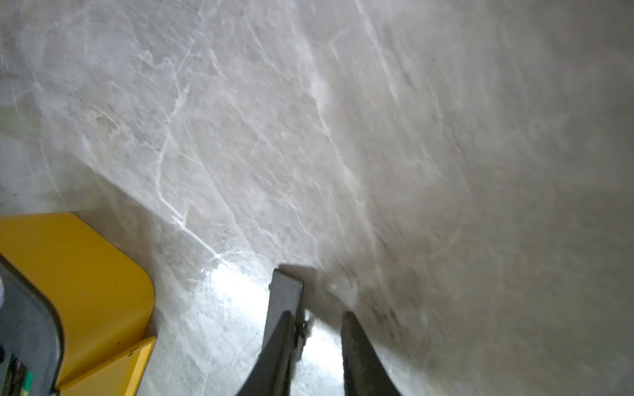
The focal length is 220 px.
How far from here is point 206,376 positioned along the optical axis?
4.88 inches

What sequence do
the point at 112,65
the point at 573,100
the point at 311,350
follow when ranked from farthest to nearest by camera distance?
the point at 112,65 > the point at 311,350 > the point at 573,100

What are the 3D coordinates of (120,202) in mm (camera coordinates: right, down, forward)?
(-119, 3, 135)

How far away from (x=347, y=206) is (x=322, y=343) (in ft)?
0.206

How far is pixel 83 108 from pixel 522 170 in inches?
9.31

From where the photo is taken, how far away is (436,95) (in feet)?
0.295

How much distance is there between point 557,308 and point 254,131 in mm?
141

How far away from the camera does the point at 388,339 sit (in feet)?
0.322

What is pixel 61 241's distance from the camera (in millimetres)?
120

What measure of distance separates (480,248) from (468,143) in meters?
0.039

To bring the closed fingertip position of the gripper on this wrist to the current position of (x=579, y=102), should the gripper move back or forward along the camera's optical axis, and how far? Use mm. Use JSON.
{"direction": "back", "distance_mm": 17}

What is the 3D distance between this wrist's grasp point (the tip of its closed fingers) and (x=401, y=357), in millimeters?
40

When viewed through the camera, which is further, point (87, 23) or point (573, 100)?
point (87, 23)

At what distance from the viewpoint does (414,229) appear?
94 mm

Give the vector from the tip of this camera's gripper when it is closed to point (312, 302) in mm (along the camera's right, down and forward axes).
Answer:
(-2, -4, 11)

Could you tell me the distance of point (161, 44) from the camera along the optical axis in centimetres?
12.3

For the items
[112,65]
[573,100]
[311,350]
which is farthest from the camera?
[112,65]

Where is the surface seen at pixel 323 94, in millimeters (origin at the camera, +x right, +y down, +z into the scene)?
(4, -44, 101)

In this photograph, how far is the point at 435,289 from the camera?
9.2 cm

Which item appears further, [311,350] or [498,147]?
[311,350]

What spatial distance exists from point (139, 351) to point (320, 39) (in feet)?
0.592

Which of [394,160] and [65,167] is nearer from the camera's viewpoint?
[394,160]

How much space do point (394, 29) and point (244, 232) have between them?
11.0cm

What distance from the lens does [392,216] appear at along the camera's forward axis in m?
0.096

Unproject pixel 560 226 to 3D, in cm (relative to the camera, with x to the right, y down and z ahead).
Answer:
(9.0, 1.0, 8.1)

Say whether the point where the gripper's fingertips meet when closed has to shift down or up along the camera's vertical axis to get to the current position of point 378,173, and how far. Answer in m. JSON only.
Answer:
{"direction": "up", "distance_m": 0.060}

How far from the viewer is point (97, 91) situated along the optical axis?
5.40 inches
